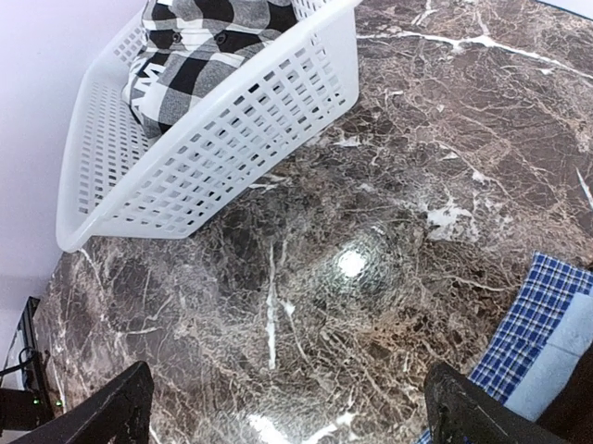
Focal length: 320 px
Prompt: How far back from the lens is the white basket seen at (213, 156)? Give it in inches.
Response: 7.3

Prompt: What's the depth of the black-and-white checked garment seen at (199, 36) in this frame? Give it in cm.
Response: 27.0

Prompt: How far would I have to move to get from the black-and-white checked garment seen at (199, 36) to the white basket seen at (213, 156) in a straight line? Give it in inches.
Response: 6.8

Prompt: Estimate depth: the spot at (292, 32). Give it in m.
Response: 0.130

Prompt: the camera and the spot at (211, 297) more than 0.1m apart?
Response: Yes

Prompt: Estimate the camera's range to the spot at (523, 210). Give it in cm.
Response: 14.9

